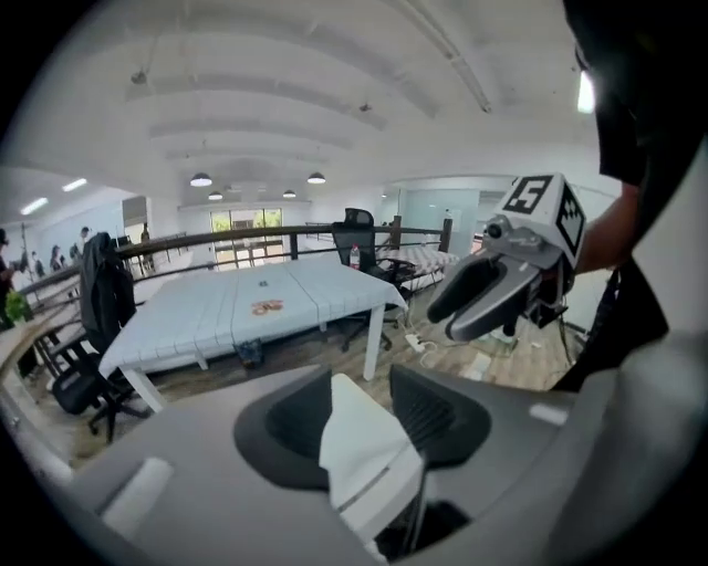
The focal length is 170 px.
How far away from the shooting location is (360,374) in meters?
1.15

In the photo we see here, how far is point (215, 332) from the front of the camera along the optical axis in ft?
1.31

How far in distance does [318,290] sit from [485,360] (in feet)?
5.22

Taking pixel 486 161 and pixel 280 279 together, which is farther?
pixel 486 161

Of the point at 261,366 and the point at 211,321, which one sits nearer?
the point at 211,321

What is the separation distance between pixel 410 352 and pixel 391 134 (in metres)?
4.69

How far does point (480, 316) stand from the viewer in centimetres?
11.8

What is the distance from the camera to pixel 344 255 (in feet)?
4.57

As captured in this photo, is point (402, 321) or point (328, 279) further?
point (402, 321)

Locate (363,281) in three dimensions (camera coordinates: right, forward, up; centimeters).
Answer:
(2.7, 87.1, 0.9)

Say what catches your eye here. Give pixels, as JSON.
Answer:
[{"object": "white backrest", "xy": [364, 447]}]

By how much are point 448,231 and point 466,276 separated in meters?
3.39

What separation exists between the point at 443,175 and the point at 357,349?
3581mm

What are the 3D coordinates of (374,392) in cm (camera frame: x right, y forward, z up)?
(10.8, 99.8, -73.8)

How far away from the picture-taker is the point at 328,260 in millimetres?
1272

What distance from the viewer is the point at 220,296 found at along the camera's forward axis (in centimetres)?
60.4

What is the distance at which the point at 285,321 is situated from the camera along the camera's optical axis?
525mm

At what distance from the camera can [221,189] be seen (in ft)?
13.11
